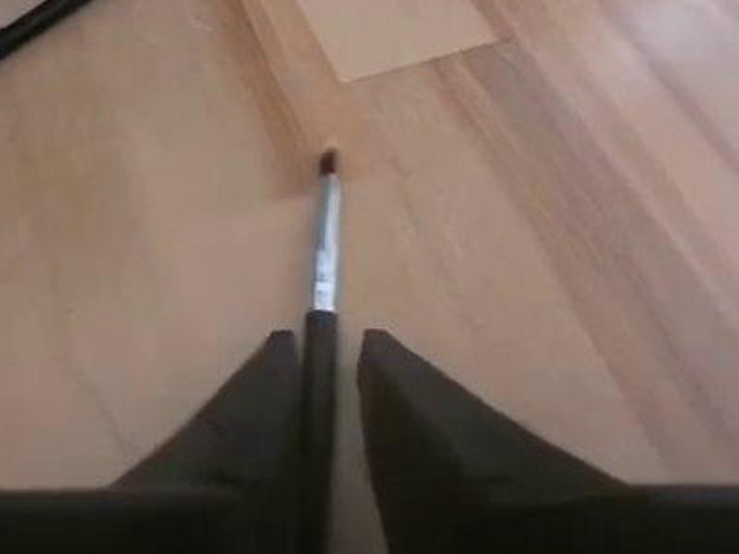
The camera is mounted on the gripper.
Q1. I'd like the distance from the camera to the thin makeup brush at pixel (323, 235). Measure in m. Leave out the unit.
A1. 0.083

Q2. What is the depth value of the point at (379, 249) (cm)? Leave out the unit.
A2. 8.5

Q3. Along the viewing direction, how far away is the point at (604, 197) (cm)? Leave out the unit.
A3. 9.2

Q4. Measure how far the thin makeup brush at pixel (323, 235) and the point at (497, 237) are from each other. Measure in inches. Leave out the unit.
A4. 0.9

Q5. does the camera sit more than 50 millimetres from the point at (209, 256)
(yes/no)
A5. Yes

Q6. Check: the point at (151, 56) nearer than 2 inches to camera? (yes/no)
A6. No

